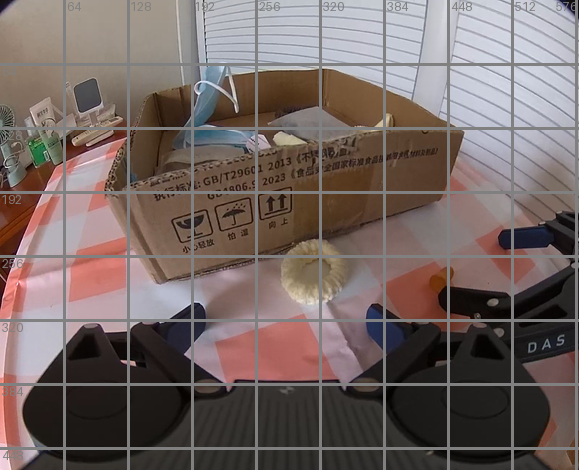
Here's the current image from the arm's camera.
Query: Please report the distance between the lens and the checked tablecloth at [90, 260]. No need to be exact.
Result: 178 mm.
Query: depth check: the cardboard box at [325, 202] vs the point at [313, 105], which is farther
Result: The point at [313, 105].
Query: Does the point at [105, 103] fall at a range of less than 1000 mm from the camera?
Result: Yes.
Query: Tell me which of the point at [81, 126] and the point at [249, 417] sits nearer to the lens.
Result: The point at [249, 417].
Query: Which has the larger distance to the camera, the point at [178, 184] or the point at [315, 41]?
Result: The point at [315, 41].
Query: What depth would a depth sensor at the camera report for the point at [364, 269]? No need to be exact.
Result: 179 mm.
